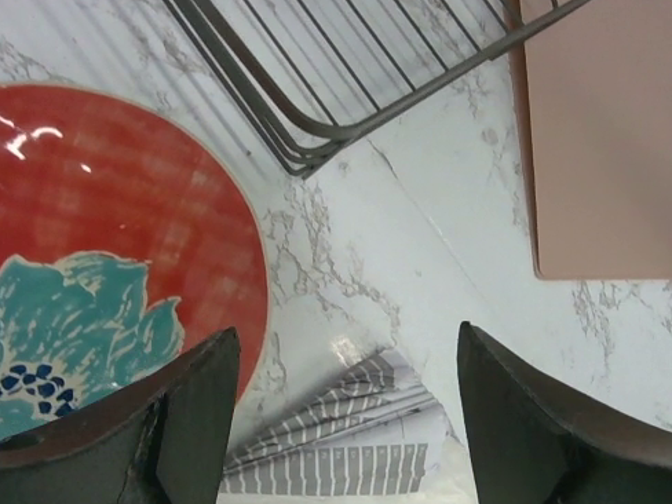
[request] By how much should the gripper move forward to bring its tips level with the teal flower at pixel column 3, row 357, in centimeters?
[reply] 5.3 centimeters along the approach axis.
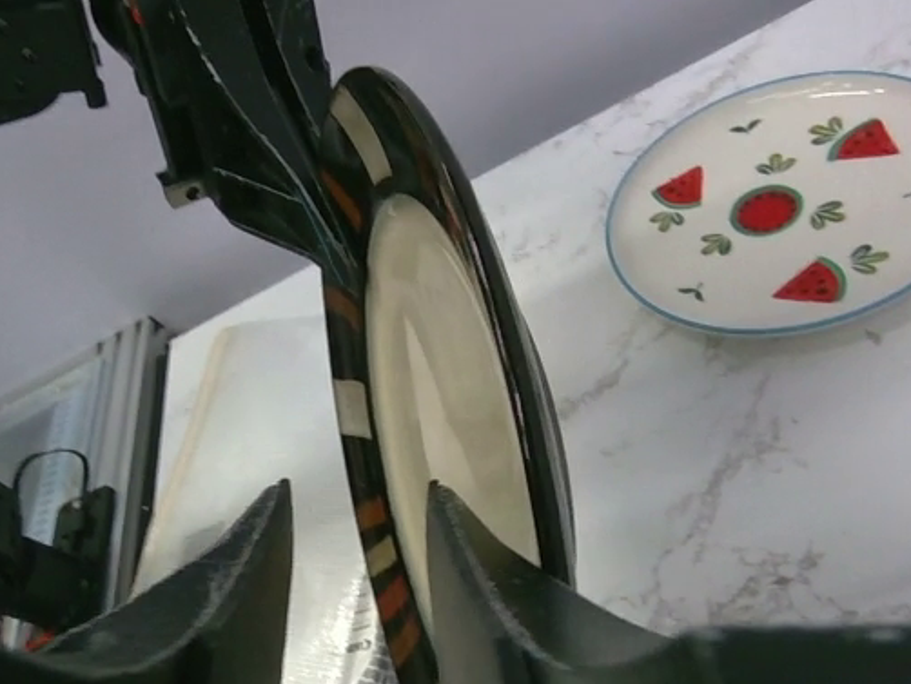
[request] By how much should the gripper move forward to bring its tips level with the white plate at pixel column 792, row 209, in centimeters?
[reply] 29.4 centimeters along the approach axis.
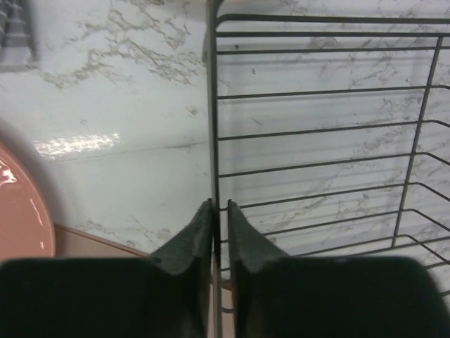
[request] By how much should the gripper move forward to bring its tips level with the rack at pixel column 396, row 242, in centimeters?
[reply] 6.3 centimeters along the approach axis.
